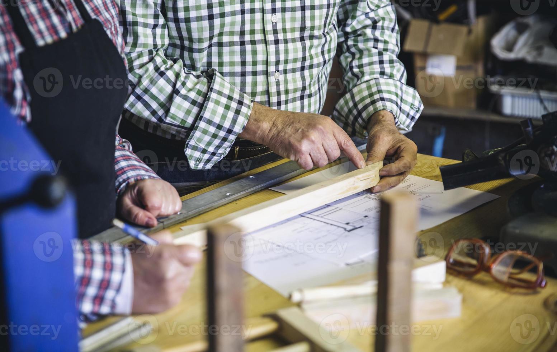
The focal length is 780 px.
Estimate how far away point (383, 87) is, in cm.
147.6
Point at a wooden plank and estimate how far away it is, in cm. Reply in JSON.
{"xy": [289, 204], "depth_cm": 111.7}
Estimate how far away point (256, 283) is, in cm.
96.6
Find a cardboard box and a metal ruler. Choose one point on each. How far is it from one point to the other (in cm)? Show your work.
Cardboard box: pixel (449, 60), depth ≈ 270.3 cm
Metal ruler: pixel (216, 198), depth ≈ 118.7 cm
Difference in the image plane ≈ 81.4 cm
Depth difference = 270.3 - 118.7 = 151.6 cm
Total distance = √(difference in the image plane² + depth difference²) = √(81.4² + 151.6²) = 172.1 cm
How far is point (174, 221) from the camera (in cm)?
111.4
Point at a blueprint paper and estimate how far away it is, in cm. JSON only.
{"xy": [341, 232], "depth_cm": 109.4}
